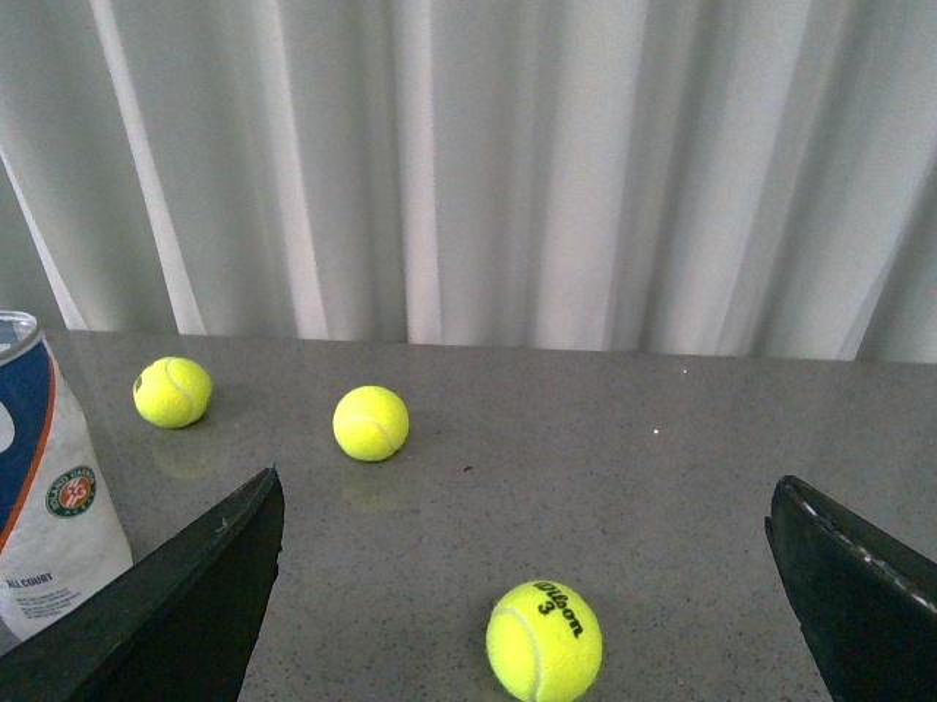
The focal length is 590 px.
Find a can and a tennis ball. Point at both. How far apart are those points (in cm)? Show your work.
Can: at (63, 541), depth ≈ 31.4 cm
Tennis ball: at (545, 636), depth ≈ 31.4 cm
Difference in the image plane ≈ 26.7 cm
Depth difference = 31.4 − 31.4 = 0.0 cm
Total distance = √(difference in the image plane² + depth difference²) = √(26.7² + 0.0²) = 26.7 cm
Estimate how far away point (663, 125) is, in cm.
61.3
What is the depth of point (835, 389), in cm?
65.6
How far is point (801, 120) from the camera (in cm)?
58.7
